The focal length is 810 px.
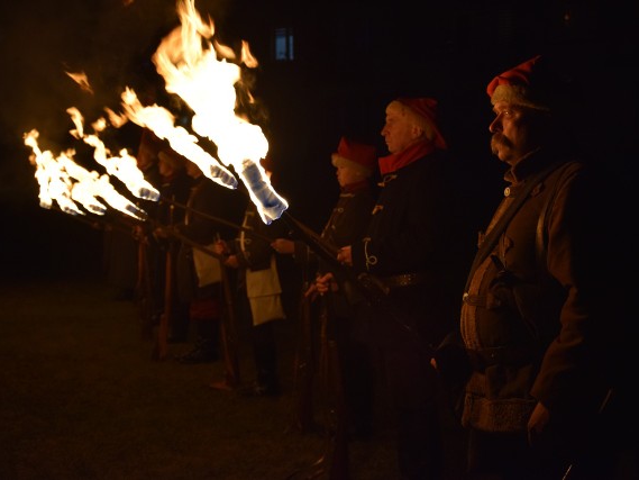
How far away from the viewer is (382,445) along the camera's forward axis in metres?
5.50

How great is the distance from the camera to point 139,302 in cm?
941

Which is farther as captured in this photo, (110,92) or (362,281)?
(110,92)

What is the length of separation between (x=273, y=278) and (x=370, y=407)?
1484mm

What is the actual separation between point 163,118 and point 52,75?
13158mm

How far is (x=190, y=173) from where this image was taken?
7722 millimetres

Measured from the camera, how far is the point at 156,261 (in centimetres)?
898

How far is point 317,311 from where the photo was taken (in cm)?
852

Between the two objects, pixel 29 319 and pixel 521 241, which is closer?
pixel 521 241

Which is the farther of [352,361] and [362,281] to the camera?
[352,361]

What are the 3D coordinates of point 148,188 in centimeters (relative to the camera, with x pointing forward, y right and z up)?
(647, -136, 41)

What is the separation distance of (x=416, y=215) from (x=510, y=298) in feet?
5.31

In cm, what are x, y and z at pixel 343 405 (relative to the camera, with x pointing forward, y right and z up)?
(464, 13, -94)

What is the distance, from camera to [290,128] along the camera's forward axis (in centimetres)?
2805

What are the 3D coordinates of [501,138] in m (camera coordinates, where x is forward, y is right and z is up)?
(3.02, 0.68, 0.38)

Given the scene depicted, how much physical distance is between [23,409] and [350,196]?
3056 mm

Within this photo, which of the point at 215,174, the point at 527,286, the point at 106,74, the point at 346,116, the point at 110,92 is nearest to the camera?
the point at 527,286

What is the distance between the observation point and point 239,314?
10374 millimetres

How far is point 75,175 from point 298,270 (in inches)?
261

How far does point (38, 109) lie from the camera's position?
1960 cm

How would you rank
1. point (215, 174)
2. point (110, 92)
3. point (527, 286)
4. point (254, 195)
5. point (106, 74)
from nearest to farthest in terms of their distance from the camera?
1. point (527, 286)
2. point (254, 195)
3. point (215, 174)
4. point (110, 92)
5. point (106, 74)

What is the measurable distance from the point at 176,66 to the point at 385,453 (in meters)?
2.85

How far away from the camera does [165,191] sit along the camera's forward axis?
871 centimetres
